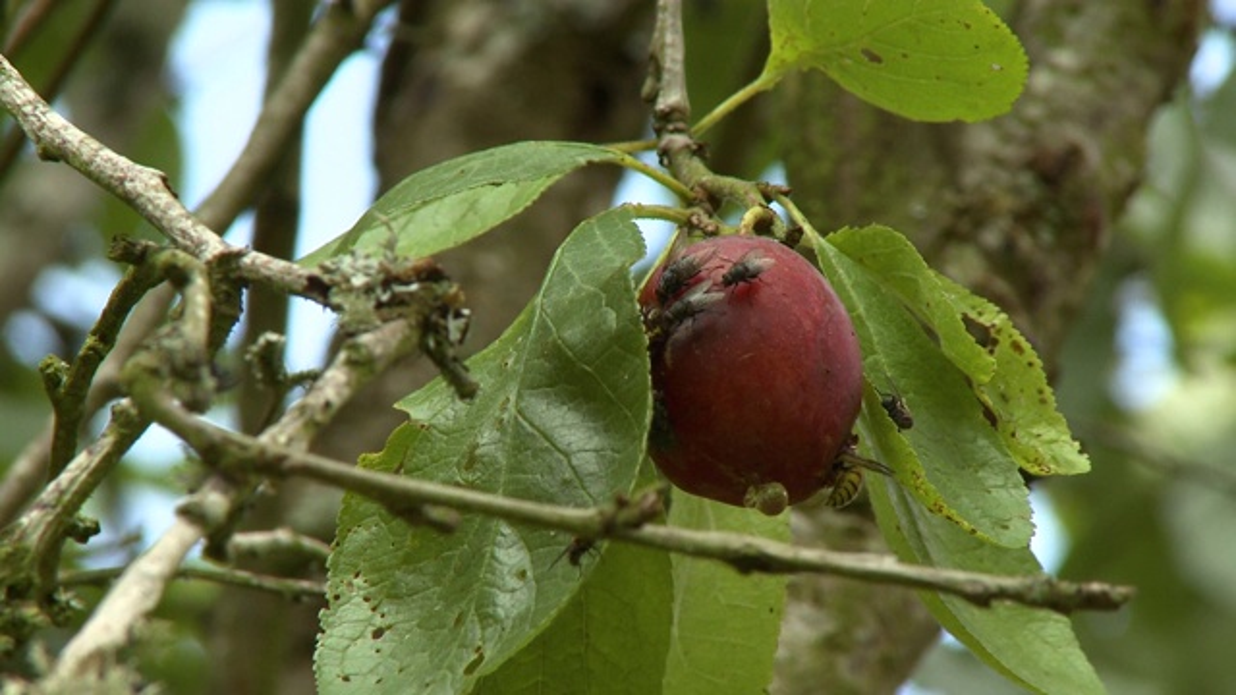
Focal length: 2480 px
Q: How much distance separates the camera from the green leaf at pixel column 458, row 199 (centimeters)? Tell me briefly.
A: 39.0 cm, roughly.
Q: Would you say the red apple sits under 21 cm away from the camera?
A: No
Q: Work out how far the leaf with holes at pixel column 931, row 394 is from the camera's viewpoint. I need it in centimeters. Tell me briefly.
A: I'd estimate 39.9 cm.
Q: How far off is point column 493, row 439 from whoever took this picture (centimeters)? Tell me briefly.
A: Somewhere near 38.0 cm.
